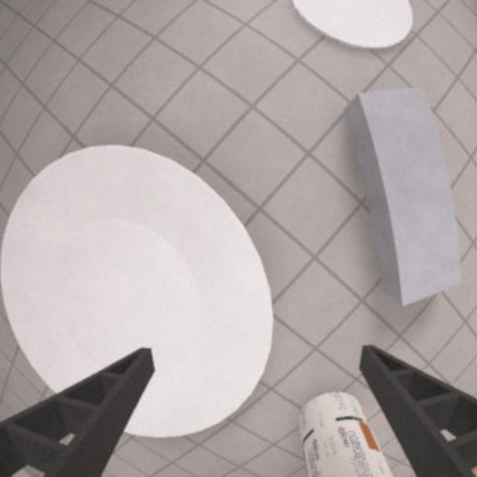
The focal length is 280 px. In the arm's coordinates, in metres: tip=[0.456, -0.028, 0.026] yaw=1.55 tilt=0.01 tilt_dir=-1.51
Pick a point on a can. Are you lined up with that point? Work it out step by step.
Can: pixel (339, 439)
Spot straight below the gripper: (258, 295)
Offset right in the picture ~ 0.052 m
Offset up in the picture ~ -0.091 m
Picture right, in the arm's axes = (cos(yaw), sin(yaw)) = (cos(1.55), sin(1.55)) = (0.021, 1.000)
Picture up, in the arm's axes = (-sin(yaw), cos(yaw)) = (-1.000, 0.021)
Move = offset right * picture right + offset up * picture up = 0.052 * (0.021, 1.000) + (-0.091) * (-1.000, 0.021) = (0.092, 0.050) m
Target = tip + move = (0.456, -0.028) + (0.092, 0.050) = (0.548, 0.022) m
Length of the move = sqrt(0.092**2 + 0.050**2) = 0.105 m
Lined up (within 0.02 m)? 0.105 >= 0.02, so no
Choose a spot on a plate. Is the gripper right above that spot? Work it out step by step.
Plate: pixel (136, 283)
Spot straight below the gripper: (258, 295)
Offset right in the picture ~ -0.086 m
Offset up in the picture ~ 0.000 m
Picture right, in the arm's axes = (cos(yaw), sin(yaw)) = (cos(1.55), sin(1.55)) = (0.021, 1.000)
Picture up, in the arm's axes = (-sin(yaw), cos(yaw)) = (-1.000, 0.021)
Move = offset right * picture right + offset up * picture up = -0.086 * (0.021, 1.000) + 0.000 * (-1.000, 0.021) = (-0.002, -0.086) m
Target = tip + move = (0.456, -0.028) + (-0.002, -0.086) = (0.454, -0.114) m
Length of the move = sqrt((-0.002)**2 + (-0.086)**2) = 0.086 m
Lined up (within 0.02 m)? 0.086 >= 0.02, so no
